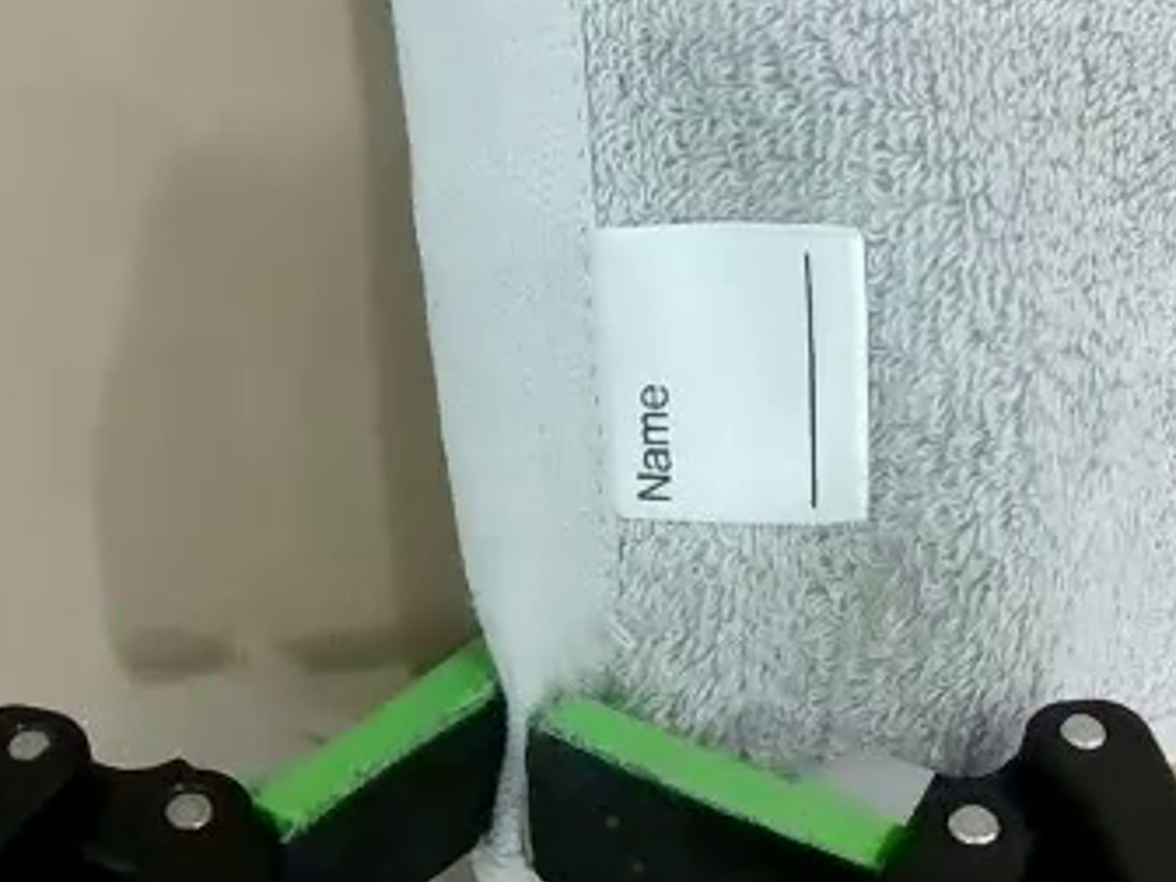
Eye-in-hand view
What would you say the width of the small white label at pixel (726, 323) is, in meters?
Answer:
0.027 m or so.
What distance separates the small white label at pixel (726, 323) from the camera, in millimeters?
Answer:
About 127 mm.
